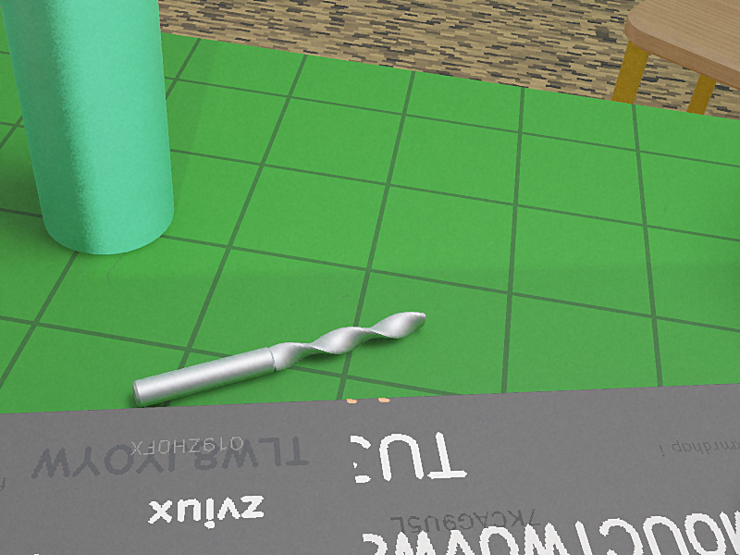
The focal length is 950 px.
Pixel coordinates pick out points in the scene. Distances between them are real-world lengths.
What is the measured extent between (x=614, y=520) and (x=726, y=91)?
191.5 centimetres

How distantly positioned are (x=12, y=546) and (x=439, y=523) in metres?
0.07

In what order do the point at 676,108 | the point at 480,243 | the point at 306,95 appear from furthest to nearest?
1. the point at 676,108
2. the point at 306,95
3. the point at 480,243

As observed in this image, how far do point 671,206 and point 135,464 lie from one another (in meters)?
0.18

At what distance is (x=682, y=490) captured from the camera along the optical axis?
160 millimetres

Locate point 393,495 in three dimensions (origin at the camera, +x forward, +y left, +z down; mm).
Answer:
(154, -4, 35)

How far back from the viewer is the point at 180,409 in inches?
6.43

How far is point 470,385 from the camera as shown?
0.727ft

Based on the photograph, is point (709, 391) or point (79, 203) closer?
point (709, 391)

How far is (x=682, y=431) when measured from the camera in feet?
0.55

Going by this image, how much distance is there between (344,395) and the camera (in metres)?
0.22

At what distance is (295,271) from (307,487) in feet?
0.32

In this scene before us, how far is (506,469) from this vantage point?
0.524ft

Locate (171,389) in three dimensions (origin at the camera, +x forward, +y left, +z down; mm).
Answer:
(207, 43, 25)

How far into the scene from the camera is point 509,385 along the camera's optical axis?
0.22m

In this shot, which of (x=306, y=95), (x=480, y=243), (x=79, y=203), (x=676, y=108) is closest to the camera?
(x=79, y=203)

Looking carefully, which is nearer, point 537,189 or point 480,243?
point 480,243

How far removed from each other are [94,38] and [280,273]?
0.245ft

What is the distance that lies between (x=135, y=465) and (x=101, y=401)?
0.194ft

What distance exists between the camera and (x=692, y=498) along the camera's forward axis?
0.521 feet

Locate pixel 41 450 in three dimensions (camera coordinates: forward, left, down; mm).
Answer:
(155, 54, 28)

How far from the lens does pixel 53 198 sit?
23.3 cm

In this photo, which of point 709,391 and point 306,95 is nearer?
point 709,391
